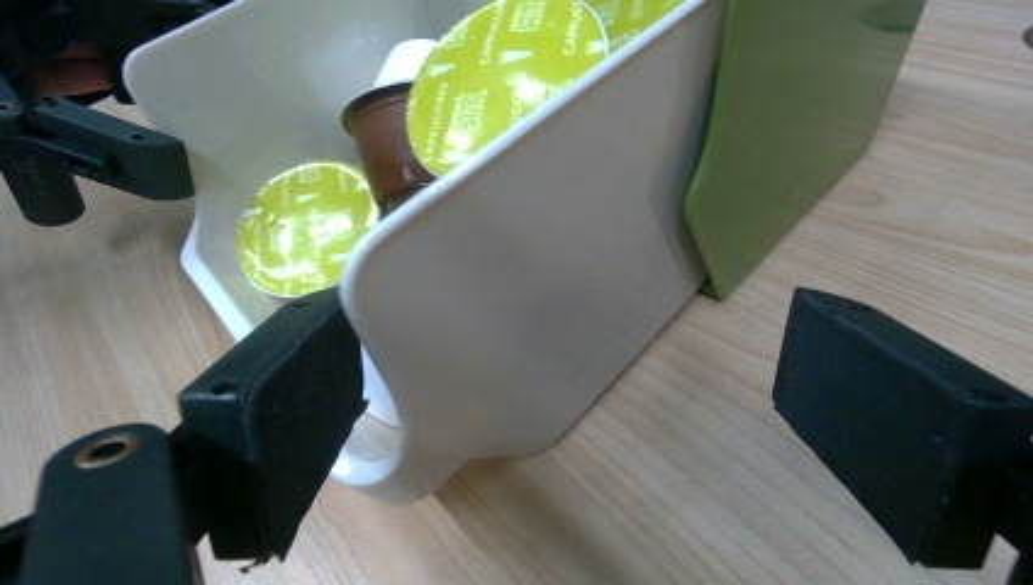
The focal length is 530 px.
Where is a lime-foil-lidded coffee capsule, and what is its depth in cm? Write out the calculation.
Location: (310, 213)
Endpoints: (264, 288), (343, 164)
Apparent span = √((343 − 264)² + (288 − 164)²) = 147 px
Actual span ≈ 5.1 cm
Depth = focal length × actual span ÷ apparent span = 530 × 5.1 ÷ 147 = 18.4 cm
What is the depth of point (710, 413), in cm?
17.0
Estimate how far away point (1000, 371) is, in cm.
16.2
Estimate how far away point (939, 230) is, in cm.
20.2
